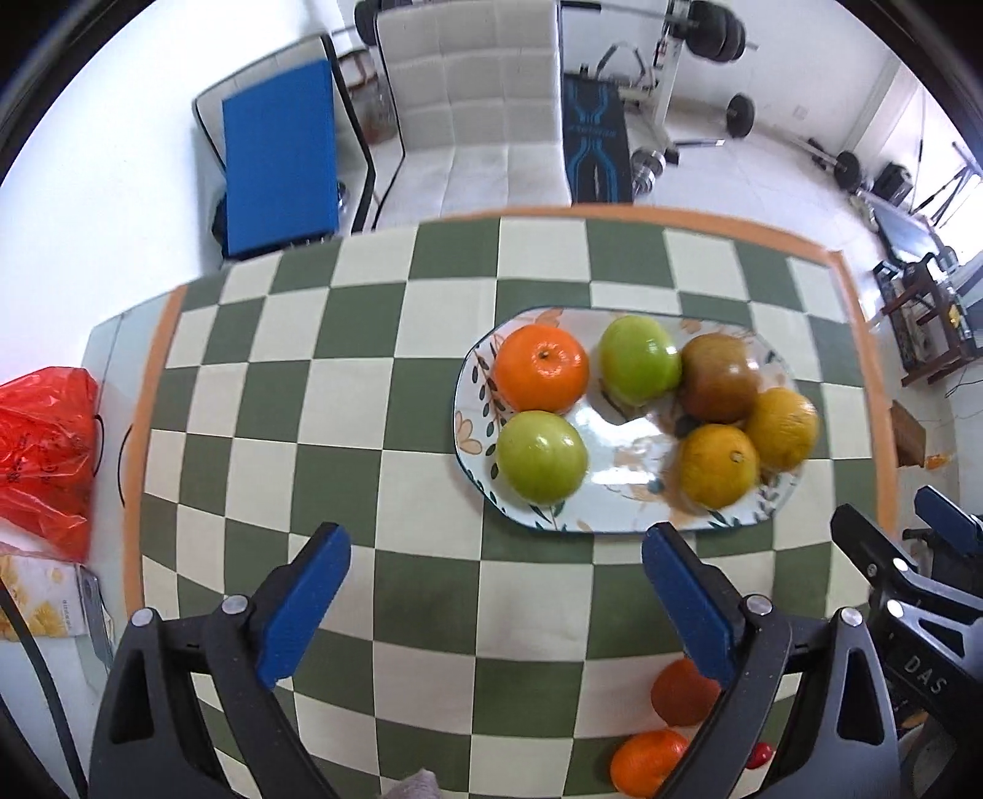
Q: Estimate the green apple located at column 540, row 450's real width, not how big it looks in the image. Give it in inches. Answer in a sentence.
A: To grasp the green apple located at column 540, row 450, the gripper must open about 2 inches.
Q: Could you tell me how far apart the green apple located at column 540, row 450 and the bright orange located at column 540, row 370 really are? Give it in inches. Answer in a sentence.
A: The distance separating the green apple located at column 540, row 450 and the bright orange located at column 540, row 370 is roughly 2 inches.
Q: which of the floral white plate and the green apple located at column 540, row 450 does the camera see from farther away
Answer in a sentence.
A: Looking at the floral white plate and the green apple located at column 540, row 450, the one further back is the floral white plate.
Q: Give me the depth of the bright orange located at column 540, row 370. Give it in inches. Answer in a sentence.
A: The bright orange located at column 540, row 370 lies at roughly 9 inches from the camera.
